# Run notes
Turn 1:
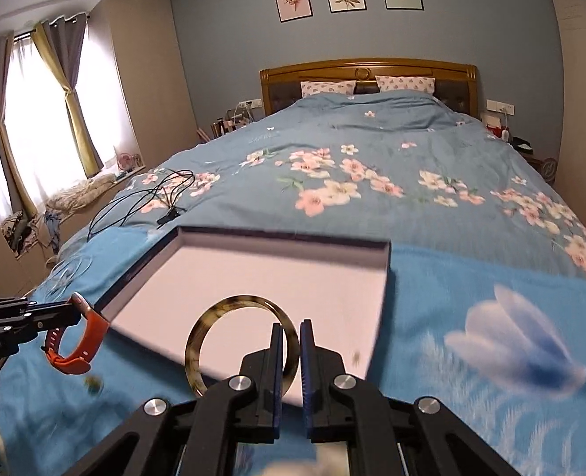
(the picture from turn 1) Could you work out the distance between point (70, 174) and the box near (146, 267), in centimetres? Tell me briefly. That's roughly 248.3 cm.
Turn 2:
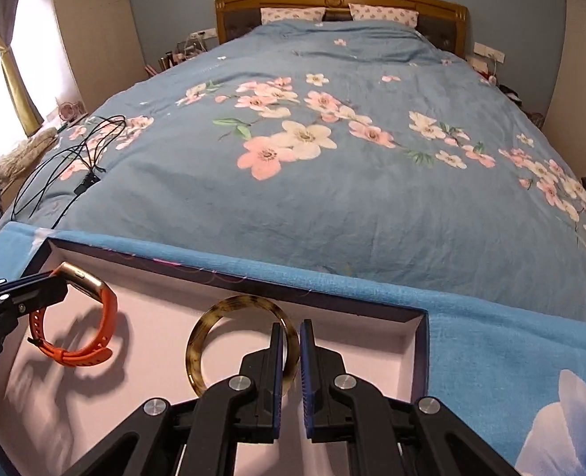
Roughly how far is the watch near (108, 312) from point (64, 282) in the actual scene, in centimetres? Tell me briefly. approx 4.1 cm
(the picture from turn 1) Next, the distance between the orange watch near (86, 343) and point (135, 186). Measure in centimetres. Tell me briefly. About 106.9 cm.
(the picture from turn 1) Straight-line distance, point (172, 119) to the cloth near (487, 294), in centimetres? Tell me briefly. About 293.2 cm.
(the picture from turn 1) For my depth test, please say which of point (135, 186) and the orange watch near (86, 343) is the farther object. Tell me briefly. Point (135, 186) is further.
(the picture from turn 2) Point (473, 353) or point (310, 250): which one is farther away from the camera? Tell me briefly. It's point (310, 250).
